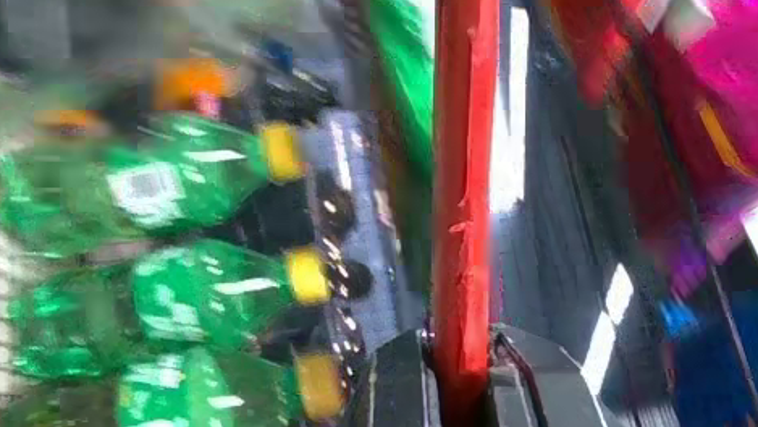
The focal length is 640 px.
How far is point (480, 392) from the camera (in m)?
0.079
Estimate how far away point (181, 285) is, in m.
0.305
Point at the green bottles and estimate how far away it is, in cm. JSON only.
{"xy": [154, 309], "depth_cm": 30.0}
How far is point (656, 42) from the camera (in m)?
0.270
